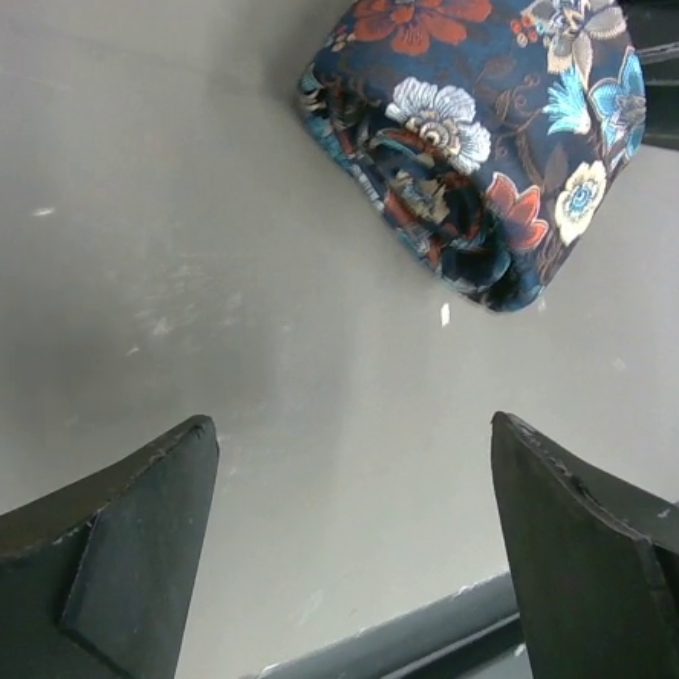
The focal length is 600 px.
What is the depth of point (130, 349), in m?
0.160
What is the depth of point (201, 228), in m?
0.169
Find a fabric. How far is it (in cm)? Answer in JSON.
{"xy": [480, 106], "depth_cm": 14.5}
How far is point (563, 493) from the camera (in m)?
0.096
